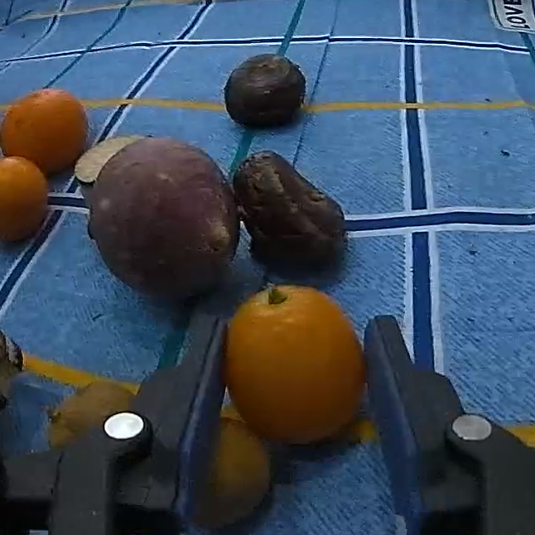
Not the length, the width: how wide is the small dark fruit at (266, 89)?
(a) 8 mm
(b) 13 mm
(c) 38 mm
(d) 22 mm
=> (c) 38 mm
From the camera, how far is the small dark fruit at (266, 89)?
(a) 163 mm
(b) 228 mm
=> (b) 228 mm
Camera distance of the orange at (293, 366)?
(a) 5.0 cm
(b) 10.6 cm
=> (b) 10.6 cm
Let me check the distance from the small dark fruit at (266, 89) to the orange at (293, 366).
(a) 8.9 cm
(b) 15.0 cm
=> (b) 15.0 cm
